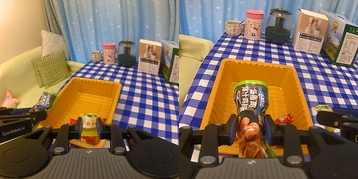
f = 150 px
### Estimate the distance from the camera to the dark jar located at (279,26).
around 676 mm

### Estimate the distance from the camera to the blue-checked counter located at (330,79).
around 546 mm

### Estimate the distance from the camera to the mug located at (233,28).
around 662 mm

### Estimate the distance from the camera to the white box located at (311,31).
around 624 mm

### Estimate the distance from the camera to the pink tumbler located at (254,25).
around 653 mm

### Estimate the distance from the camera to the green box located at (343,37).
around 555 mm

